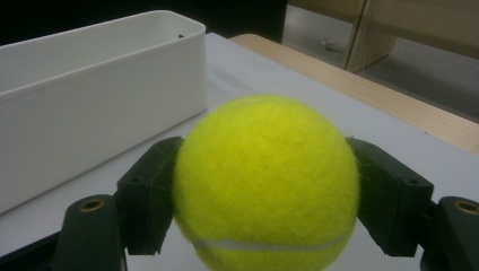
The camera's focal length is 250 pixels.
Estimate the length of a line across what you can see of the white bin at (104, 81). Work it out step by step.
Actual span ≈ 13.5 cm
Edges: (81, 29), (111, 157)
Span in the image = √((111 - 81)² + (157 - 29)²) = 131 px
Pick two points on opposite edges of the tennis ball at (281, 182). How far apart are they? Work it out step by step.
Actual span ≈ 5.2 cm
Edges: (173, 182), (357, 182)
Span in the image = 357 - 173 = 184 px
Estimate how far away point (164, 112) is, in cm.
25.2
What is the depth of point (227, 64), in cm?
38.5
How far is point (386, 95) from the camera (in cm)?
36.3
